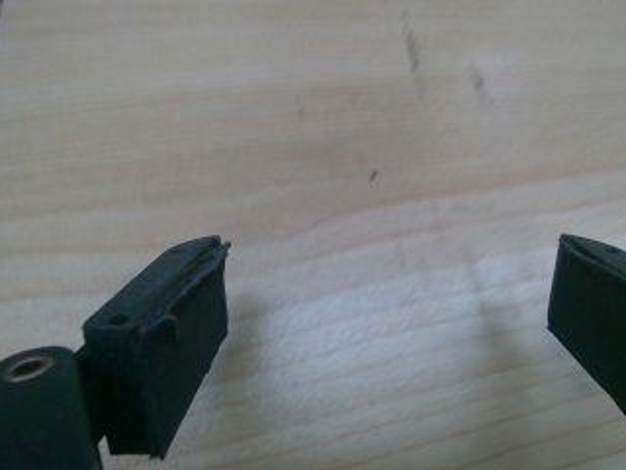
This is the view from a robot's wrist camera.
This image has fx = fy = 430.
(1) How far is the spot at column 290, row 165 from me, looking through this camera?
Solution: Roughly 14.4 cm
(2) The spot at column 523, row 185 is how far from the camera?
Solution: Roughly 14.1 cm
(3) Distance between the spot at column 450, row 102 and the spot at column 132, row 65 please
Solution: Roughly 11.9 cm
